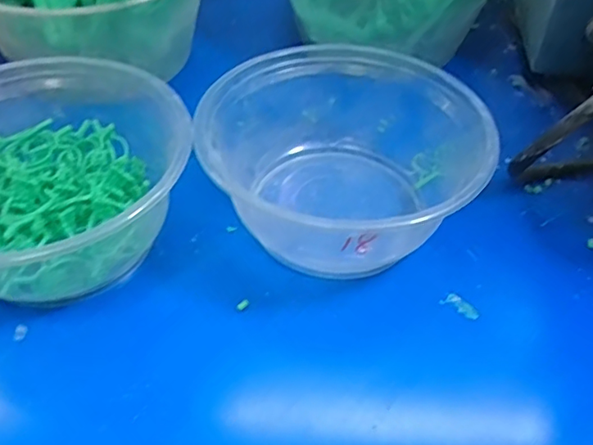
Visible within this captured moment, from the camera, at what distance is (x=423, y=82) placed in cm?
31.1

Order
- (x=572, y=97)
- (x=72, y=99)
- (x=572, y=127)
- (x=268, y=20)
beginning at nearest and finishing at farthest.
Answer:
(x=572, y=127), (x=72, y=99), (x=572, y=97), (x=268, y=20)

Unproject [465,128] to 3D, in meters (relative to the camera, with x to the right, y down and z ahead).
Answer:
(0.083, -0.046, 0.294)

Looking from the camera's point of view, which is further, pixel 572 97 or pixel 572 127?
pixel 572 97

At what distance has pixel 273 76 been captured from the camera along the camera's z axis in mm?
315

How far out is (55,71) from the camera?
30.7cm

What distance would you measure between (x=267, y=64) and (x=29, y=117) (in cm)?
12.9

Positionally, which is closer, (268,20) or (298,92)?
(298,92)

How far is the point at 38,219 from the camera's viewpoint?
26.6 centimetres

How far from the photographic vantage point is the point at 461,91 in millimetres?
295

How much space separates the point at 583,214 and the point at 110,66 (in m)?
0.259

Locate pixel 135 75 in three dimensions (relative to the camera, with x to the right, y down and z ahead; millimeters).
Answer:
(-80, -73, 299)

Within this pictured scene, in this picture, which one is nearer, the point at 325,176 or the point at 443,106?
the point at 443,106

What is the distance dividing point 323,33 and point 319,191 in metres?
0.127

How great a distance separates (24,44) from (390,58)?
0.671 ft

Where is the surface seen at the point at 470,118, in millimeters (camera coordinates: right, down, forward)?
(84, -50, 289)

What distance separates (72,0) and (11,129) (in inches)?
3.90

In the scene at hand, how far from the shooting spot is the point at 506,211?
0.327 metres

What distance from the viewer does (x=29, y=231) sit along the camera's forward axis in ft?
0.866

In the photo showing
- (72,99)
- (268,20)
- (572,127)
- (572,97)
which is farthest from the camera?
(268,20)

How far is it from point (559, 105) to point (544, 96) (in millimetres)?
13

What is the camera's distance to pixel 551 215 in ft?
1.049

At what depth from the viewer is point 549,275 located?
32.9 centimetres
